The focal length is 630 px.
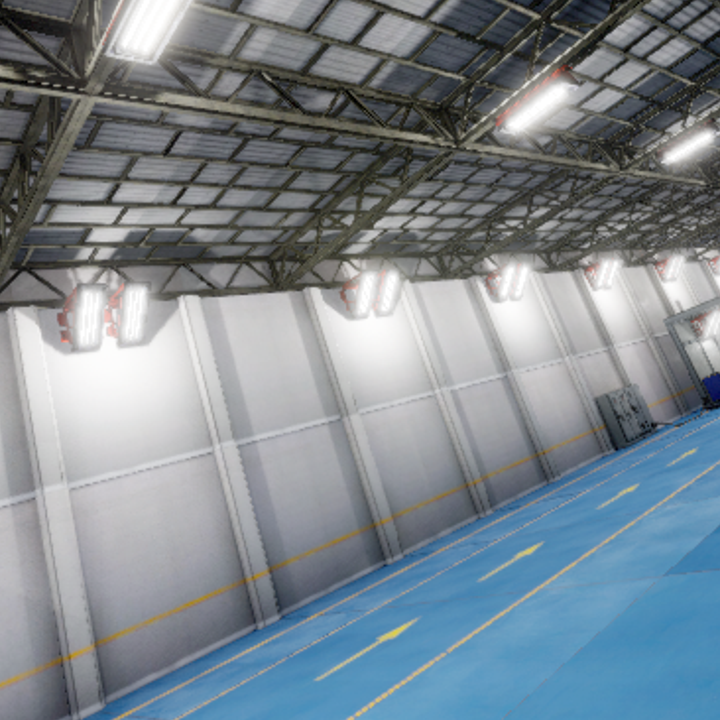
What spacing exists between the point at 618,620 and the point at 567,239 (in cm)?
2293

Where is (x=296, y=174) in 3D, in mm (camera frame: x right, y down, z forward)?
(-1466, -4371, 14138)

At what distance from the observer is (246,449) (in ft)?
53.7

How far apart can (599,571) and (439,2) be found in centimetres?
928

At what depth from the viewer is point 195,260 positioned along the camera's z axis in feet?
56.2

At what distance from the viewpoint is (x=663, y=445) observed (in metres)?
21.9

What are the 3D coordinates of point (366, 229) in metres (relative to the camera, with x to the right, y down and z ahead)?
(0.23, -4.10, 18.85)

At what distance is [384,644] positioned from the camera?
9971 millimetres

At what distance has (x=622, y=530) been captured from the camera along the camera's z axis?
11.6 m

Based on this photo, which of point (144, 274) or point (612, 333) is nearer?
point (144, 274)

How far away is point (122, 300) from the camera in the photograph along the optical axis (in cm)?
1458

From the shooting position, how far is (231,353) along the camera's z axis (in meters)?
16.9

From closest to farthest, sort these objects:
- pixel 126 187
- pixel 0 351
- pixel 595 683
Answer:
pixel 595 683, pixel 126 187, pixel 0 351

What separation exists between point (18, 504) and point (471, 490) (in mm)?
12609

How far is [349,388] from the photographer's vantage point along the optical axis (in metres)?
18.6

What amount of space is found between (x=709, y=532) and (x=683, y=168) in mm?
18538

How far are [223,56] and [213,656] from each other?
11.6m

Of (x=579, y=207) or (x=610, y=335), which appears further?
(x=610, y=335)

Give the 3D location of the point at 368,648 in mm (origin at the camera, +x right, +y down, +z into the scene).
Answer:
(159, 4149, 10081)

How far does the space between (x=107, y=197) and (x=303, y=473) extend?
27.8 ft

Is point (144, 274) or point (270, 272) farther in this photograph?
point (270, 272)

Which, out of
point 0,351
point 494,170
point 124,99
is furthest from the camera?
point 494,170

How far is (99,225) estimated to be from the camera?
13.7 m
